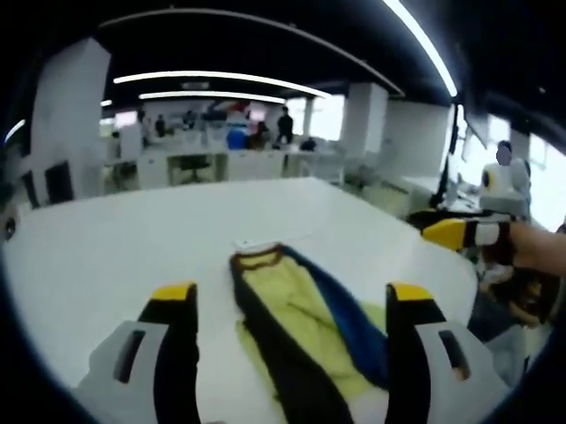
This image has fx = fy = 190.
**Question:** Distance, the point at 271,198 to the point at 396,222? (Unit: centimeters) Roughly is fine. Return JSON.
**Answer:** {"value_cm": 60}

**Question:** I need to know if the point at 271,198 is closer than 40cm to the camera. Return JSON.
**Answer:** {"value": false}

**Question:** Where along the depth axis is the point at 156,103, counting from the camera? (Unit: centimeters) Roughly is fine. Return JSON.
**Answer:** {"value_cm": 453}

